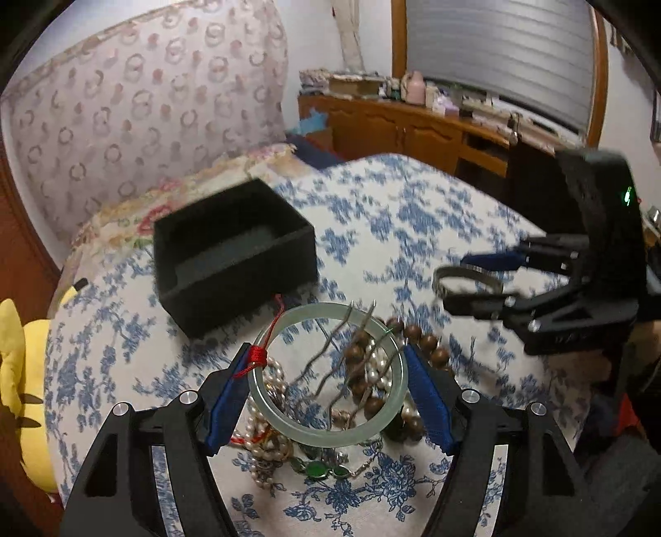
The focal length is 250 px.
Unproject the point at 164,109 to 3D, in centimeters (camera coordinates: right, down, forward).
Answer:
(-119.4, -123.7, 122.4)

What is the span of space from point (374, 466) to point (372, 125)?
5.677ft

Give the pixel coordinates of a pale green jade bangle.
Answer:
(331, 435)

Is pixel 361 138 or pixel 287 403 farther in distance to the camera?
pixel 361 138

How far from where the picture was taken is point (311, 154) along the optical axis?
3.918ft

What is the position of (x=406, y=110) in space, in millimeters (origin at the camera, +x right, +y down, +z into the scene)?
(439, -980, 1179)

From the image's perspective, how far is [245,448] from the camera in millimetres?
131

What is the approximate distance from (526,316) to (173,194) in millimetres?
1325

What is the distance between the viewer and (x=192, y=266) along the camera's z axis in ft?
0.801

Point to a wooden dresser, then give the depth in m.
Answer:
[413,128], 1.210 m

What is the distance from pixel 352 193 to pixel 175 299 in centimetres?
26.6

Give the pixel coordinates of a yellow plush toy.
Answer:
(17,372)

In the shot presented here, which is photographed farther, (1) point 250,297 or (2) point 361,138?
(2) point 361,138

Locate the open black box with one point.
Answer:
(231,256)

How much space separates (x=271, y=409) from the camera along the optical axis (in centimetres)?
8.7

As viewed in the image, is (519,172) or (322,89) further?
(322,89)

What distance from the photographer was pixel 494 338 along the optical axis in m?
0.179

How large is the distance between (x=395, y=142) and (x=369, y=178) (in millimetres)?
1254

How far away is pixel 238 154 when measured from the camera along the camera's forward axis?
6.018ft

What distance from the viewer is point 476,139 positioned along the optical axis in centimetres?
100.7

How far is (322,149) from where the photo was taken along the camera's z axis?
1.222m
